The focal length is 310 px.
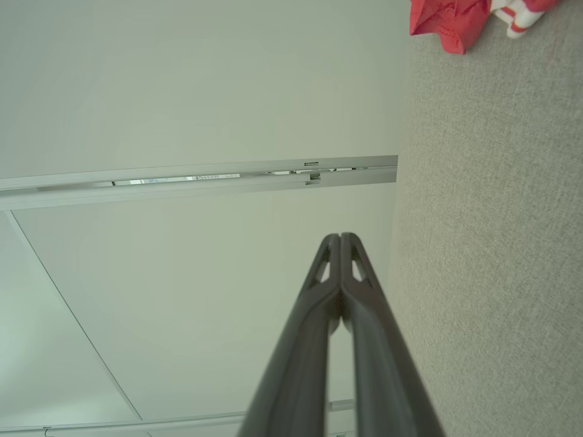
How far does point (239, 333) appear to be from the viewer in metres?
1.05

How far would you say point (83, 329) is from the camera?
41.64 inches

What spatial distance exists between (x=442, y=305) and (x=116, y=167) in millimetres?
816

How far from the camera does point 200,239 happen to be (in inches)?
34.74

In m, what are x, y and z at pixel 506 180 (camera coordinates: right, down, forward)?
(0.133, -0.023, 0.174)

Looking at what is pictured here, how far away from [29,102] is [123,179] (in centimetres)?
25.4

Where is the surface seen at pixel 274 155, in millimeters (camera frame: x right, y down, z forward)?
(-39, -156, 771)

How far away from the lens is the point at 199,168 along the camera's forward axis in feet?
2.61

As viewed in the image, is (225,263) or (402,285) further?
(225,263)

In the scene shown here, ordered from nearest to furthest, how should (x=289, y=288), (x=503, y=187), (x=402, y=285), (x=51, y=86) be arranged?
(x=503, y=187), (x=402, y=285), (x=51, y=86), (x=289, y=288)

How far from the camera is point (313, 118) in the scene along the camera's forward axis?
0.72 meters

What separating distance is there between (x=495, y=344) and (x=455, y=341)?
0.06 m

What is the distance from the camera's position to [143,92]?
722 millimetres

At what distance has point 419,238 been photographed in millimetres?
321

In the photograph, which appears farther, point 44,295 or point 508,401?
point 44,295

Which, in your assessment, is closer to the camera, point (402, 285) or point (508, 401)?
point (508, 401)

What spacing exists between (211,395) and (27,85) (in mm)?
1137

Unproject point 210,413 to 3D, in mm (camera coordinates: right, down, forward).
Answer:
(-326, 797, 1287)

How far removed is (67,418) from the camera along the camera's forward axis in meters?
1.31

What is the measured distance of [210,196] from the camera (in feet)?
2.70

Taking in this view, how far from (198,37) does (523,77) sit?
2.192 feet

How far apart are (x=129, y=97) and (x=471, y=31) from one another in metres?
0.74

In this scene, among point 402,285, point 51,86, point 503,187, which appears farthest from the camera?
point 51,86
